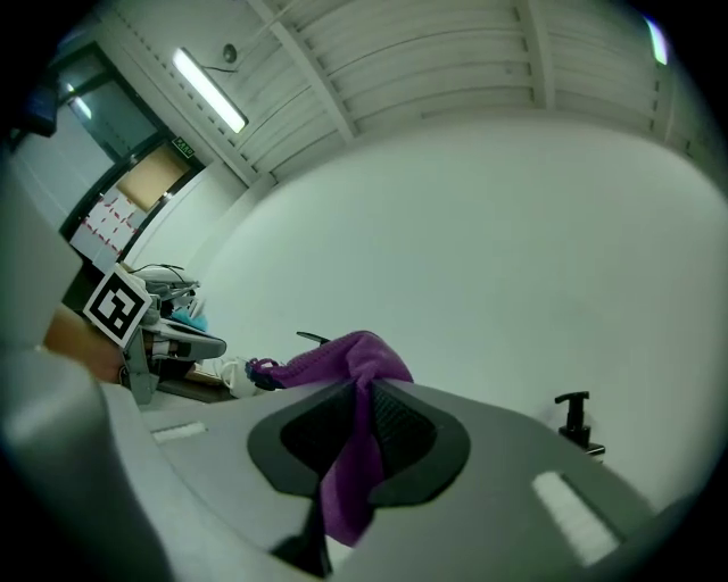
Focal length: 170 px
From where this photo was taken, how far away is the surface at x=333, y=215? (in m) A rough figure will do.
0.66 meters
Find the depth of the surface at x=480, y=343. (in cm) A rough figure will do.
23 centimeters
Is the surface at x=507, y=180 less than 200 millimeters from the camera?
Nope
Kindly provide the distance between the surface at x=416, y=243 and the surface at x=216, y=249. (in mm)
2053 millimeters
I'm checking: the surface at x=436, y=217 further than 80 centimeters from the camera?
Nope
